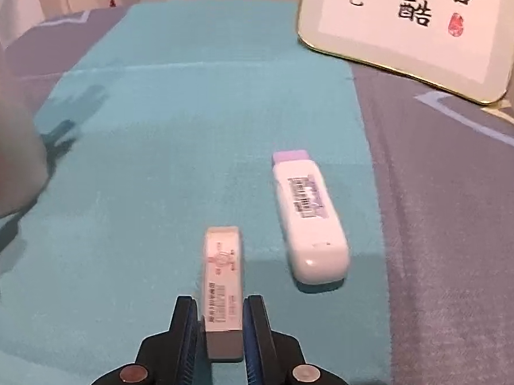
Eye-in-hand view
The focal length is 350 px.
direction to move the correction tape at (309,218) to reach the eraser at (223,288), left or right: left
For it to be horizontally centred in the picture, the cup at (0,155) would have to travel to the right.
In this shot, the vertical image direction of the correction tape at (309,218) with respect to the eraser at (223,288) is up.
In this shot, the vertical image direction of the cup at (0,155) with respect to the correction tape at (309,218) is up.
